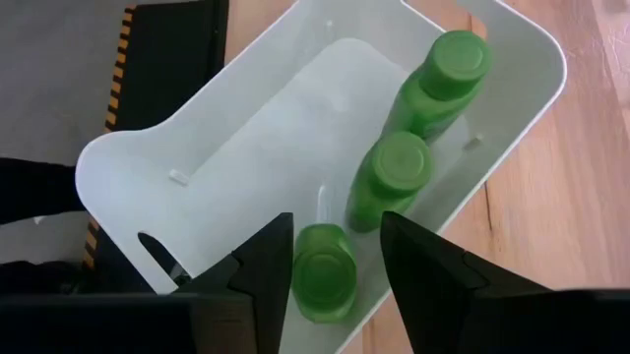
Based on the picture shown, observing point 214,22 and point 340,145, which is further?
point 214,22

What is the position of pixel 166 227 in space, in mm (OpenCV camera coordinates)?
(-84, 30, 184)

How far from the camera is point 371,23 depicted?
22.2 cm

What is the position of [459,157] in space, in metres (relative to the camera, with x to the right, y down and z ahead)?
(0.094, -0.011, 0.206)

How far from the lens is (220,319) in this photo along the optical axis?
4.2cm

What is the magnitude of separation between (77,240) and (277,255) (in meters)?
1.217

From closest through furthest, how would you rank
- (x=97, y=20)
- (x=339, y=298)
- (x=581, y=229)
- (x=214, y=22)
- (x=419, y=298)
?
1. (x=419, y=298)
2. (x=339, y=298)
3. (x=581, y=229)
4. (x=214, y=22)
5. (x=97, y=20)

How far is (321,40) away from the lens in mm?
225

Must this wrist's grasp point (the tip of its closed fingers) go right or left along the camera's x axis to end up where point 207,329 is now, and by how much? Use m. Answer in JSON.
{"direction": "left", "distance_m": 0.023}

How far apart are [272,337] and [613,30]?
304 millimetres

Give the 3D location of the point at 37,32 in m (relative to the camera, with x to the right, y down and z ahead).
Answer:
(-1.134, -0.586, 1.310)

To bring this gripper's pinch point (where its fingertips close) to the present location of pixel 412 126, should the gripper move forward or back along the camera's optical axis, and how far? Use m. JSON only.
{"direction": "forward", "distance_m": 0.034}

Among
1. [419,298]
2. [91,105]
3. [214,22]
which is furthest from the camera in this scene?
[91,105]

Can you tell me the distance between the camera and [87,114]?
118.2 centimetres

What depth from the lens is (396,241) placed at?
0.302 ft

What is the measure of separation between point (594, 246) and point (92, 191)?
0.276 meters

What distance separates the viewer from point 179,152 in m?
0.200

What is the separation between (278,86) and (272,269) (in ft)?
0.576

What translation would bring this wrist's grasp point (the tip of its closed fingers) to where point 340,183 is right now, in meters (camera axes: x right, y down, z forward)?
(0.007, -0.013, 0.103)

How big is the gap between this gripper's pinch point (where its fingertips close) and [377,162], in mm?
26

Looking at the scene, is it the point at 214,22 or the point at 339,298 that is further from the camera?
the point at 214,22

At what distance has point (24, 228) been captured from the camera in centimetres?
104.8

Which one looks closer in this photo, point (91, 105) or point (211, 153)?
point (211, 153)

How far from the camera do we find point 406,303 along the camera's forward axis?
0.287 ft

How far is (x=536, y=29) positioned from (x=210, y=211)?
0.201 m

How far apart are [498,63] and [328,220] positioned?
12.9 centimetres

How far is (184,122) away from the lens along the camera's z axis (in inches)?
7.26
